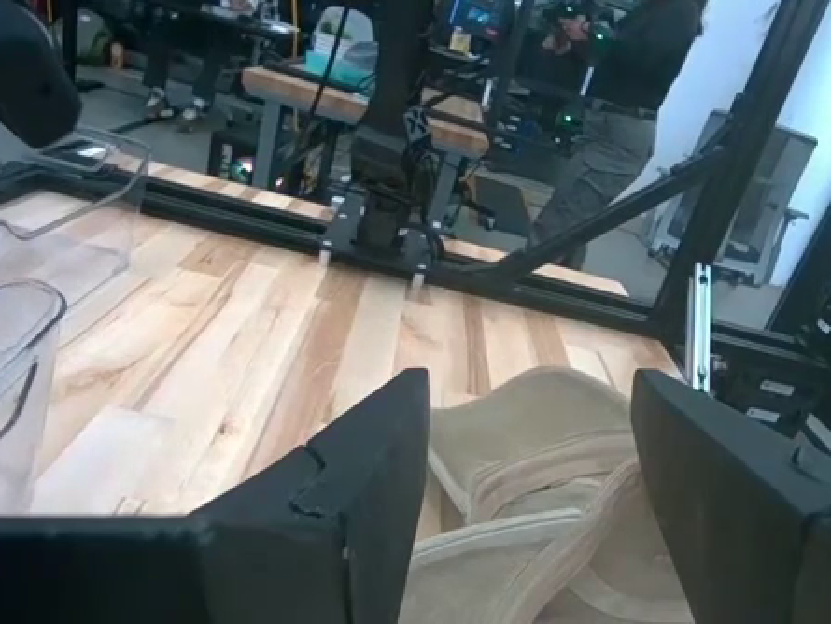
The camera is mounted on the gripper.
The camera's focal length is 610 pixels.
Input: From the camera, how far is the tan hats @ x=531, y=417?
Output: 461 mm
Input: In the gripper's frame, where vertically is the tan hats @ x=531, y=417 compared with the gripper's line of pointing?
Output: 191 mm down
